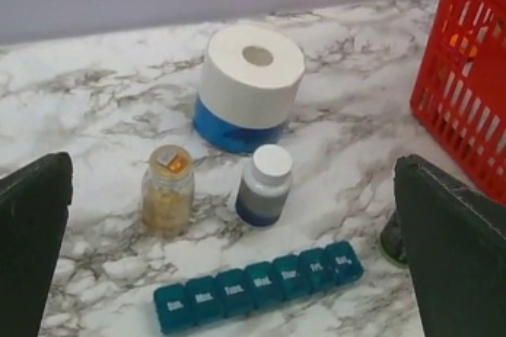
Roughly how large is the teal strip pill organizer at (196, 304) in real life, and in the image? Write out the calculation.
Physical span ≈ 20.1 cm
Opposite edges: (156, 313), (360, 261)
Span in the image = √((360 − 156)² + (313 − 261)²) = 211 px
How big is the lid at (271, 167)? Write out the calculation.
Physical span ≈ 3.9 cm
Opposite edges: (271, 145), (271, 184)
Span in the image = 184 − 145 = 39 px
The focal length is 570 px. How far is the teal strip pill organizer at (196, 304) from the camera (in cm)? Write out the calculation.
Depth = focal length × physical span / span in the image = 570 × 20.1 / 211 = 54.3 cm
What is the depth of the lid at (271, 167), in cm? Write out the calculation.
Depth = focal length × physical span / span in the image = 570 × 3.9 / 39 = 57.0 cm
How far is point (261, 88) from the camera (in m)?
0.594
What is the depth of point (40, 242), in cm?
12.7
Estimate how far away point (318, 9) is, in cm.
89.7
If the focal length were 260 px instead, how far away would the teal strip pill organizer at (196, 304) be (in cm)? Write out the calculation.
Depth = focal length × physical span / span in the image = 260 × 20.1 / 211 = 24.8 cm
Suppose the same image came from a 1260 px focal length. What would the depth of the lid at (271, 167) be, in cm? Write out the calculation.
Depth = focal length × physical span / span in the image = 1260 × 3.9 / 39 = 126.0 cm
